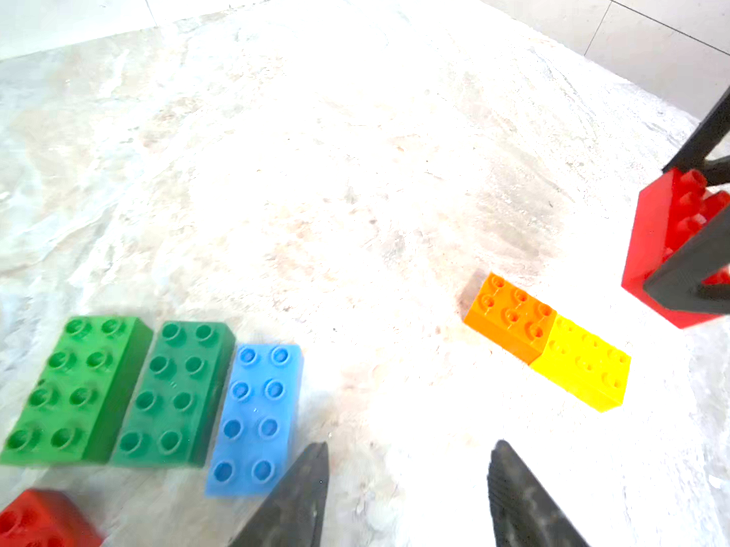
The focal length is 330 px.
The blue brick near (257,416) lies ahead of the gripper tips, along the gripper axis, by 0.04 meters.
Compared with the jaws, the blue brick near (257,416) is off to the left.
